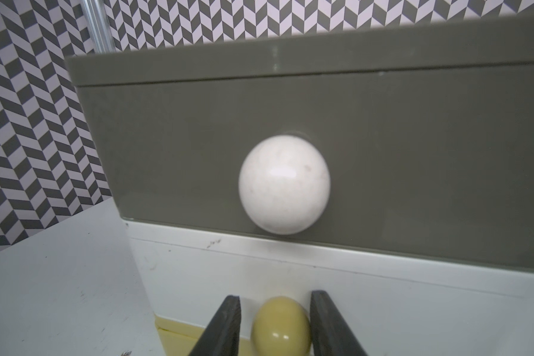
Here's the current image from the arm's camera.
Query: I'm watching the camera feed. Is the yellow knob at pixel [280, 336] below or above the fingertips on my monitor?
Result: below
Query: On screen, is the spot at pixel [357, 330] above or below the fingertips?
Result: below
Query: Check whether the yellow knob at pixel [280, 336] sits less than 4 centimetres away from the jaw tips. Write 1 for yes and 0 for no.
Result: 1
